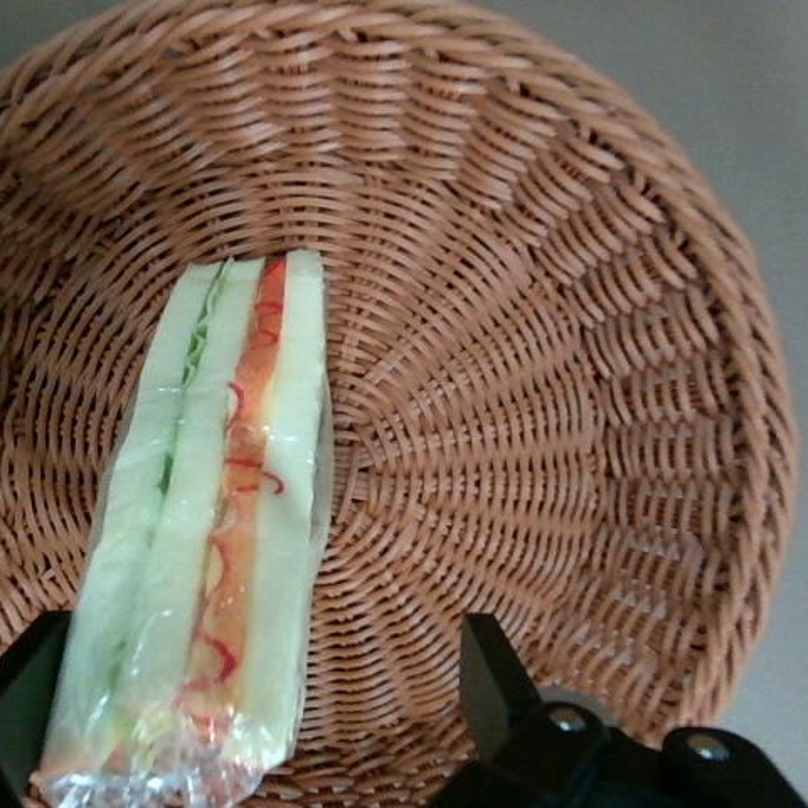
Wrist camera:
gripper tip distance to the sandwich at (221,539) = 3.2 centimetres
